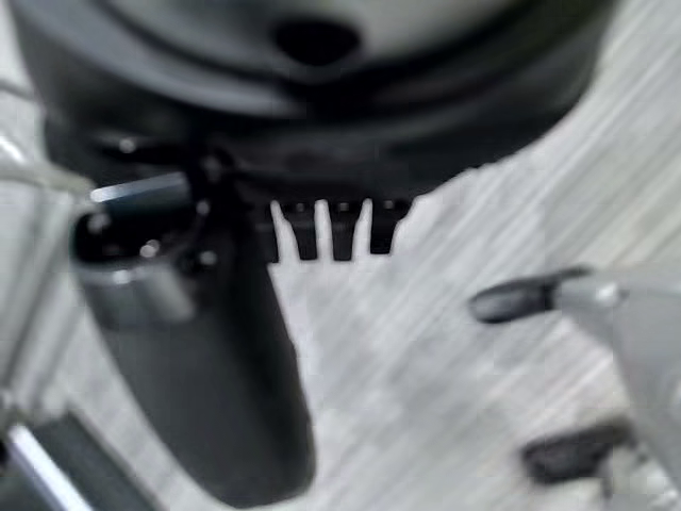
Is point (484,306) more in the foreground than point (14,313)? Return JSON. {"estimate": true}
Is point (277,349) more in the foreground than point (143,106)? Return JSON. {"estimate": false}
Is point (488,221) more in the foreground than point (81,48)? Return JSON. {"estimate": false}
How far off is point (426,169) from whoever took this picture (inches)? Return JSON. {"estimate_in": 2.6}
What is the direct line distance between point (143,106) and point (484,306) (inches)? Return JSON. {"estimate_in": 24.7}
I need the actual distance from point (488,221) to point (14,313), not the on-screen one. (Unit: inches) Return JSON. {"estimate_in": 56.5}
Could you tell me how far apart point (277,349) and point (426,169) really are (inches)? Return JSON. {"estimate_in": 2.1}
